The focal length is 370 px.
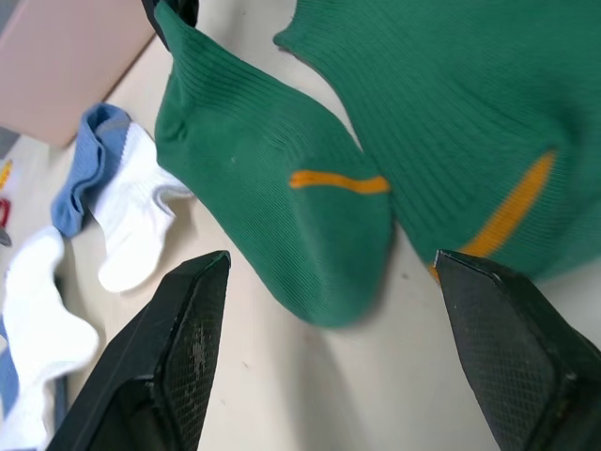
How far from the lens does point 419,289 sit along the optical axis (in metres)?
0.11

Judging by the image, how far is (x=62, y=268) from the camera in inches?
12.10

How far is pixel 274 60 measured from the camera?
0.692 feet

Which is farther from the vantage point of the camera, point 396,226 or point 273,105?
point 273,105

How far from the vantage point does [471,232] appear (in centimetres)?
10.4

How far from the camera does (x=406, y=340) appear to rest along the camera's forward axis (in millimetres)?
109

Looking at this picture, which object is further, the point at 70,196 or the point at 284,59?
the point at 70,196

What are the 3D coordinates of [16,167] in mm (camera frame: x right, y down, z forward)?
(-463, -94, 597)

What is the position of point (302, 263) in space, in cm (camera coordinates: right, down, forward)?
(0.1, 1.4, 13.9)

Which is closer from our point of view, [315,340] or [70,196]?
[315,340]

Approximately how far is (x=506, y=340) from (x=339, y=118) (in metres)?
0.12

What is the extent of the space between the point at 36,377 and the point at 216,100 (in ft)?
0.71

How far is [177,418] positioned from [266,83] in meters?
0.17

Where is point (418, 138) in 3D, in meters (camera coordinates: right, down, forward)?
(0.039, -0.029, 0.122)

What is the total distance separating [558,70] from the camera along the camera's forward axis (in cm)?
9.9

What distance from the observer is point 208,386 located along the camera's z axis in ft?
0.26

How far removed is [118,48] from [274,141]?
0.30m

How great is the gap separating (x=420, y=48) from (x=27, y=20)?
368 mm

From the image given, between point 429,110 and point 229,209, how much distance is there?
101 mm

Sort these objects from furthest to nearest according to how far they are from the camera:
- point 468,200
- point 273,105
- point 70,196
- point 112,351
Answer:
point 70,196, point 273,105, point 468,200, point 112,351

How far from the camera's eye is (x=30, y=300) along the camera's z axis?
28.7 centimetres

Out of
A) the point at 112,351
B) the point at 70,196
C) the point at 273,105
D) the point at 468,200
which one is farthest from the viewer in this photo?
the point at 70,196

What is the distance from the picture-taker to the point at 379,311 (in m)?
0.12
